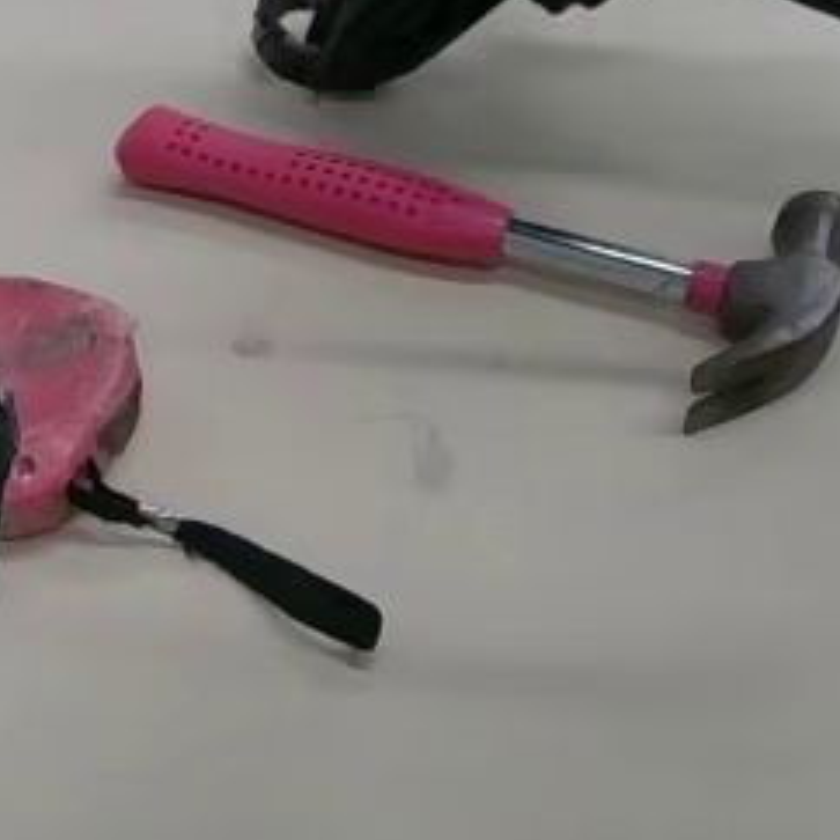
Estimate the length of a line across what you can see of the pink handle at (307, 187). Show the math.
True span ≈ 10.3 cm
Edge pixels: (121, 139), (501, 237)
Span in pixels = sqrt((501 - 121)^2 + (237 - 139)^2) = 392 px
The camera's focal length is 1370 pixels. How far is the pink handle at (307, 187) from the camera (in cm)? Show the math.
Distance = focal length * true span / span in pixels = 1370 * 10.3 / 392 = 36.0 cm
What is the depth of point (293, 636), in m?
0.249
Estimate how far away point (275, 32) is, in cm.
40.0
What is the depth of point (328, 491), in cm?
27.6
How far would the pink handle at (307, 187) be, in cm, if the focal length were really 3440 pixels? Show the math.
Distance = focal length * true span / span in pixels = 3440 * 10.3 / 392 = 90.4 cm
